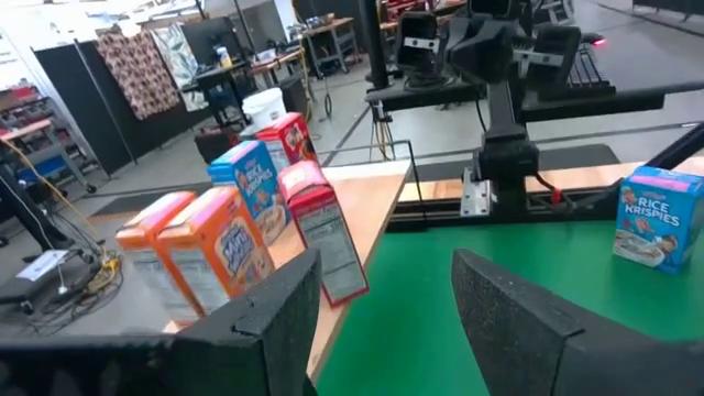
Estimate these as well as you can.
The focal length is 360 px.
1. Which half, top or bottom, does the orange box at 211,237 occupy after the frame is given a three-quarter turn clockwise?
bottom
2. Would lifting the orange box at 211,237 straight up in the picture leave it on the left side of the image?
yes
